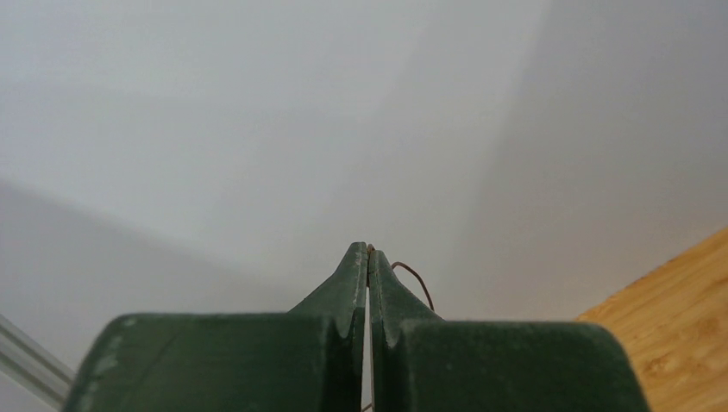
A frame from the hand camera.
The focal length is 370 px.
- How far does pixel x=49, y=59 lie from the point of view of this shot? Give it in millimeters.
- Its depth is about 391 mm.
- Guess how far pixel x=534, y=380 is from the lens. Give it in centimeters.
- 3.1 cm.
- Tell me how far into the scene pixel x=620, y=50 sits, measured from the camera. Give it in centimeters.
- Depth: 54.1 cm.
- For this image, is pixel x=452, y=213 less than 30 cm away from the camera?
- No
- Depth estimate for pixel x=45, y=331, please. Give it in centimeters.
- 49.6 cm, roughly.
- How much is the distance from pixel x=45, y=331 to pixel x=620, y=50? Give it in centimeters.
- Around 89.8 cm.
